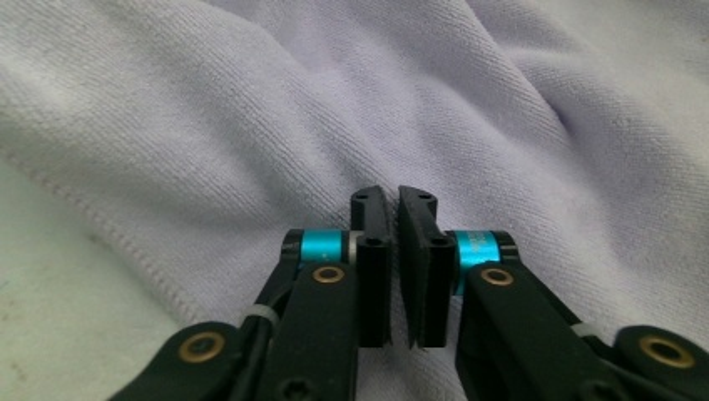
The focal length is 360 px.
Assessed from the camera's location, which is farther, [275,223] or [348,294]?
[275,223]

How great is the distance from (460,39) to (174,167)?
0.119 metres

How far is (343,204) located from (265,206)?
0.074 ft

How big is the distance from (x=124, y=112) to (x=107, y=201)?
24mm

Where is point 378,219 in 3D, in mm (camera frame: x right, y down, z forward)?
(6, 5, 89)

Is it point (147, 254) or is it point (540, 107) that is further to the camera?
point (540, 107)

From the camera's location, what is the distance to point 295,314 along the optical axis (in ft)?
0.202

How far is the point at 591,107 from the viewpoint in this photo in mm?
141

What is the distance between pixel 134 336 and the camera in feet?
0.326

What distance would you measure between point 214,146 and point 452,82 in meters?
0.100

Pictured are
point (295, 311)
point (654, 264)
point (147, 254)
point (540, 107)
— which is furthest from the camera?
point (540, 107)

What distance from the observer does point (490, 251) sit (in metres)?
0.081

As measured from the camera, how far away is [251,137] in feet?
0.331

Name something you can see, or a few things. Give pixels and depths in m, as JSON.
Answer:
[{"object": "towel", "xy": [253, 109], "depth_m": 0.102}]

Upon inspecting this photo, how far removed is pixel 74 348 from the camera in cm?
9.7

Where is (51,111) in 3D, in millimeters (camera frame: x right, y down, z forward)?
(-75, -22, 89)

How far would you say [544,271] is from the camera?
10.4cm

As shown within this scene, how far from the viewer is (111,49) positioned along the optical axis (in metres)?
0.101
